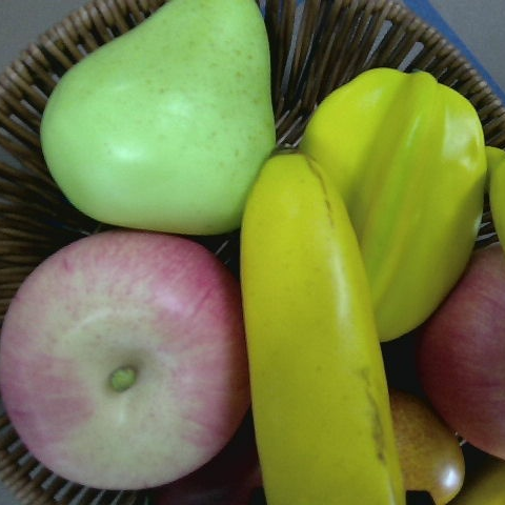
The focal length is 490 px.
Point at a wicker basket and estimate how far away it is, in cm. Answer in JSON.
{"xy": [18, 218], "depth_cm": 17.8}
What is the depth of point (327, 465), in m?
0.111
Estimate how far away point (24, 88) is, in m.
0.165
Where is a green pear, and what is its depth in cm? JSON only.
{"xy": [158, 125], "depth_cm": 13.9}
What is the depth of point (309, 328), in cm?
11.7
